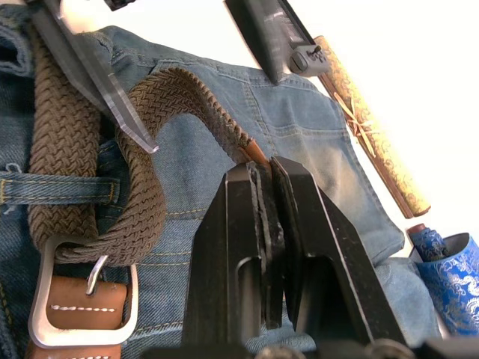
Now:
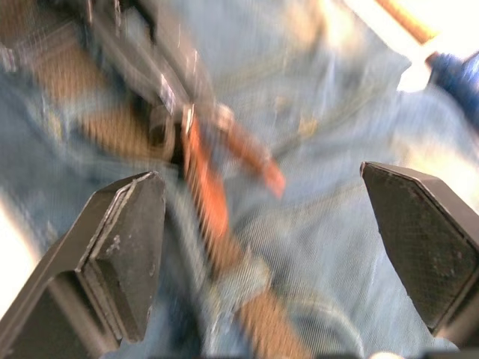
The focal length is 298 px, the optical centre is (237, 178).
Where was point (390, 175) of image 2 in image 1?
on the gripper
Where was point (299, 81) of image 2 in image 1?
hidden
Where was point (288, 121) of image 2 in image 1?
hidden
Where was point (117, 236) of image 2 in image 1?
on the gripper
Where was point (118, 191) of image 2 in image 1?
on the gripper
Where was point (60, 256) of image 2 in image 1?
on the gripper
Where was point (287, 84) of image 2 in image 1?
hidden
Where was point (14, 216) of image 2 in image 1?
out of view
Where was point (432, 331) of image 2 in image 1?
on the gripper
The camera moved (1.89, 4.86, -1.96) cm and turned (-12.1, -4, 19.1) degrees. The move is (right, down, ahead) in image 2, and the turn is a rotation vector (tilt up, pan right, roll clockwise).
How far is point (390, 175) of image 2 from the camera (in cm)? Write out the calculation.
Match in image 1: it moves with the camera, so can't triangulate
Depth by eye ≈ 8.7 cm
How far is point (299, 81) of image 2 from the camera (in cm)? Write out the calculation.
Match in image 1: hidden, so can't triangulate
Depth by eye ≈ 28.5 cm
